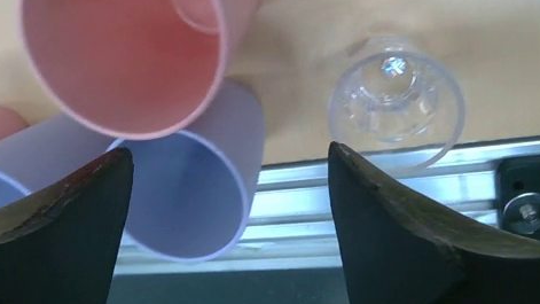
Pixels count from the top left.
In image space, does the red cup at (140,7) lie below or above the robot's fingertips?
above

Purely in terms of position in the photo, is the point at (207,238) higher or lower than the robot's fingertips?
lower

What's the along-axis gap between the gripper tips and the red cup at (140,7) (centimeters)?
around 11.9 centimeters

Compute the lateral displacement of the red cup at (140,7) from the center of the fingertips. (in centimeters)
5.2 centimeters to the left

